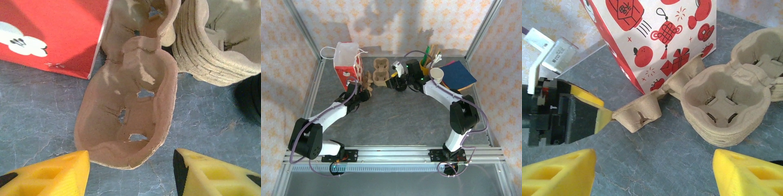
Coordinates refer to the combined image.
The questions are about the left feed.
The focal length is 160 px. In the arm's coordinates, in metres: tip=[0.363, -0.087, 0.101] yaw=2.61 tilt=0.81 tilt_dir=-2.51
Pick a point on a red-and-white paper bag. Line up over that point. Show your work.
Red-and-white paper bag: pixel (53, 32)
Where the gripper would land: (119, 155)
Offset right in the picture ~ -0.051 m
Offset up in the picture ~ 0.079 m
Picture right, in the arm's axes = (cos(yaw), sin(yaw)) = (cos(2.61), sin(2.61)) = (-0.862, 0.507)
Picture up, in the arm's axes = (-sin(yaw), cos(yaw)) = (-0.507, -0.862)
Move = offset right * picture right + offset up * picture up = -0.051 * (-0.862, 0.507) + 0.079 * (-0.507, -0.862) = (0.004, -0.094) m
Target = tip + move = (0.363, -0.087) + (0.004, -0.094) = (0.367, -0.181) m
Distance to move = sqrt(0.004**2 + (-0.094)**2) = 0.094 m
Lined up before the move (within 0.02 m)? 0.094 >= 0.02, so no
